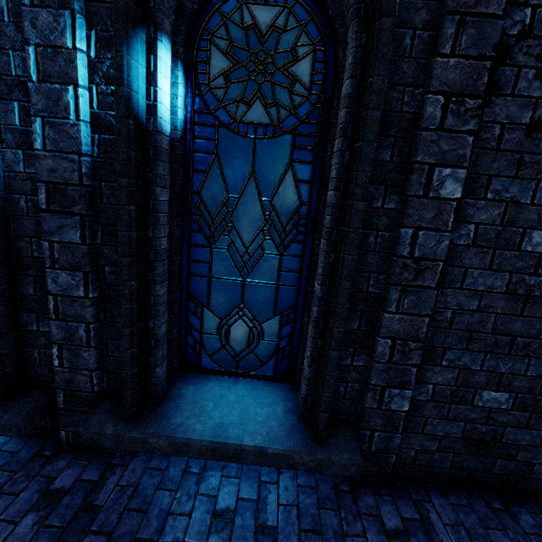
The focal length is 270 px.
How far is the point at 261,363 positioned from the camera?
119 inches

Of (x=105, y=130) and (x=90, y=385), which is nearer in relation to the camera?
(x=105, y=130)

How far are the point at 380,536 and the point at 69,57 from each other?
4.56 metres

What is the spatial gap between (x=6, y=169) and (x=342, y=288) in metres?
2.95

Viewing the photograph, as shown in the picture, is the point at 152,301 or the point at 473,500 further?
the point at 473,500

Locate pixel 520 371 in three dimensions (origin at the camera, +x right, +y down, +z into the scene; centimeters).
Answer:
(230, 92, 249)

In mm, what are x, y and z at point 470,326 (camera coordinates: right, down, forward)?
(1779, 495, 2418)

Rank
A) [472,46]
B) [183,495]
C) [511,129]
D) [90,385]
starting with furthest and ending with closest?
[90,385], [183,495], [511,129], [472,46]

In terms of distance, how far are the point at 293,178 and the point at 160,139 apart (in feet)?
3.88

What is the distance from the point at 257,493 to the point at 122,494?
122 centimetres

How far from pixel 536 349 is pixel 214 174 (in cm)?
336

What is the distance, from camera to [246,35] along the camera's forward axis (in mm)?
2338

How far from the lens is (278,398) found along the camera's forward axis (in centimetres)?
286

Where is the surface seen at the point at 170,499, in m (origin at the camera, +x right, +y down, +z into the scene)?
(-0.90, 2.05, 2.43)

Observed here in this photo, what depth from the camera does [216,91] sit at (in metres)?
2.44

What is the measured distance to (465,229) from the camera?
7.33 feet

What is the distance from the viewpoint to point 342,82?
90.2 inches

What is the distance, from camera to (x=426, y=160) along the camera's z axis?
81.5 inches

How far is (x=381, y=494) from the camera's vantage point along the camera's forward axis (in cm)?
266

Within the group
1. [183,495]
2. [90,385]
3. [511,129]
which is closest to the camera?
[511,129]

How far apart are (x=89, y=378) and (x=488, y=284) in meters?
3.75

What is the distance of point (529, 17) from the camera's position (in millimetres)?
1902
